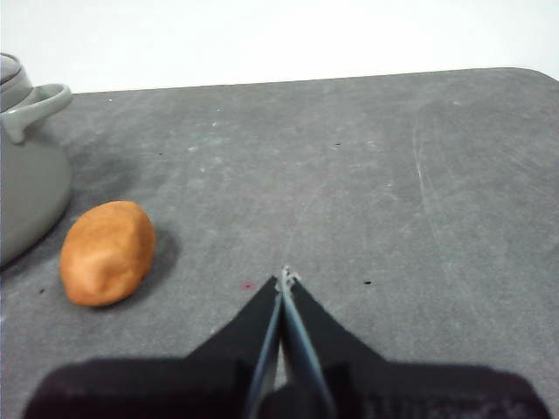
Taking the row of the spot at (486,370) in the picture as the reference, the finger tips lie above it.
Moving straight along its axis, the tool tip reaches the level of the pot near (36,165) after 20.0 cm.
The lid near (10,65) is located 33.6 cm from the end effector's fingertips.
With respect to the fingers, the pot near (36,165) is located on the left.
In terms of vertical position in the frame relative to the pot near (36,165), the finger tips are further down.
